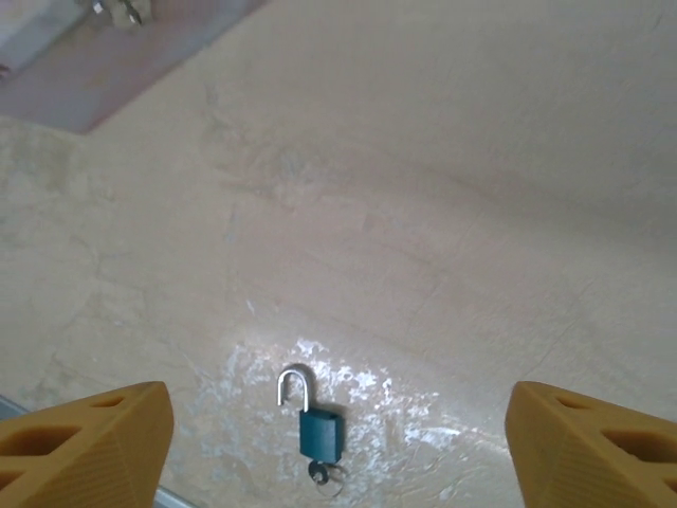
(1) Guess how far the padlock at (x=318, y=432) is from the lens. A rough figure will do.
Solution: around 0.23 meters
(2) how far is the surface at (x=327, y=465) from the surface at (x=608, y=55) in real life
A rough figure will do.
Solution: around 0.25 meters
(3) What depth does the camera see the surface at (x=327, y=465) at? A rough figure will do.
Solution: around 0.24 meters
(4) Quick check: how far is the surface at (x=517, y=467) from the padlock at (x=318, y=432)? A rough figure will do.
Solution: around 0.15 meters
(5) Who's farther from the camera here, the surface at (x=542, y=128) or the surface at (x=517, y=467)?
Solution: the surface at (x=542, y=128)
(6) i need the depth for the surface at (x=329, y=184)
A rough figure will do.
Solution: around 0.23 meters
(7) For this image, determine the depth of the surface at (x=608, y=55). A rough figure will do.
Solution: around 0.18 meters
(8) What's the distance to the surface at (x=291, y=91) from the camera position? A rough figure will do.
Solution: around 0.24 meters
